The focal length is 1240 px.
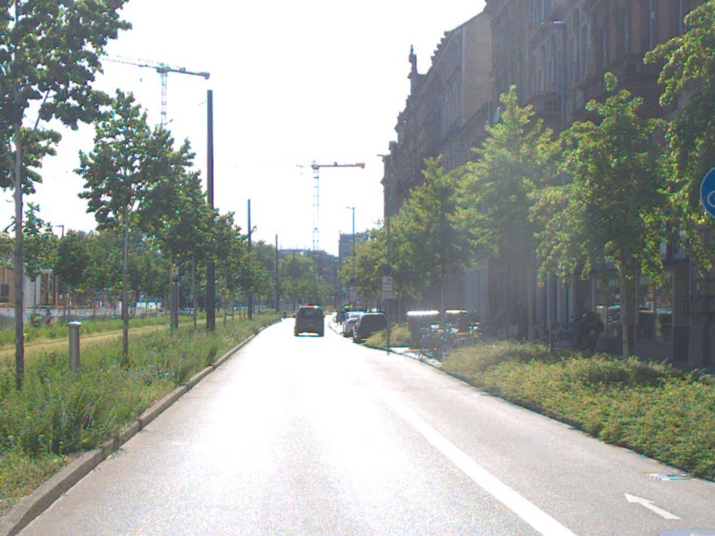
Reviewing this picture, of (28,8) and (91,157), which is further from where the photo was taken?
(91,157)

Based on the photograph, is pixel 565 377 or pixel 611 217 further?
pixel 611 217

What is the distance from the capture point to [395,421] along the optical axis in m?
18.4

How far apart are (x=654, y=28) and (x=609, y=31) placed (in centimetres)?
579

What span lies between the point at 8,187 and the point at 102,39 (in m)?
2.05

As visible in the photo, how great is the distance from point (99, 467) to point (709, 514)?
572cm

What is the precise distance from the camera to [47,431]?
12035 mm

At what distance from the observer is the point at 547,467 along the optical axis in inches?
519

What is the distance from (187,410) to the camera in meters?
19.3

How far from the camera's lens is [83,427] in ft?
42.4

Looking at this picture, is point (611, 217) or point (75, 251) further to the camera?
point (75, 251)

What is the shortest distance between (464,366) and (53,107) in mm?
18551

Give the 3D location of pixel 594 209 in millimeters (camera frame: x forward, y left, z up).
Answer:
(24676, -4659, 1103)

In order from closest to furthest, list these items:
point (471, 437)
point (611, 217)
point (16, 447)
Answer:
point (16, 447)
point (471, 437)
point (611, 217)

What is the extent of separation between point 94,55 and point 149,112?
994cm

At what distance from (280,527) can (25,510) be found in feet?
6.10

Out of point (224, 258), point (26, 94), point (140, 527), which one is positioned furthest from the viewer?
point (224, 258)

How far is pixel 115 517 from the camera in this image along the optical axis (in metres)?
9.28

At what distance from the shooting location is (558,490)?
11.4 metres

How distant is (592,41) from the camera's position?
4592cm

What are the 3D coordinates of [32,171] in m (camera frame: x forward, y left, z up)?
(15.04, 3.96, 1.12)

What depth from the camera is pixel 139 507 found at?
9.76m

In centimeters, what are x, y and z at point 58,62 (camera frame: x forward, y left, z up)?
(1491, 360, 235)
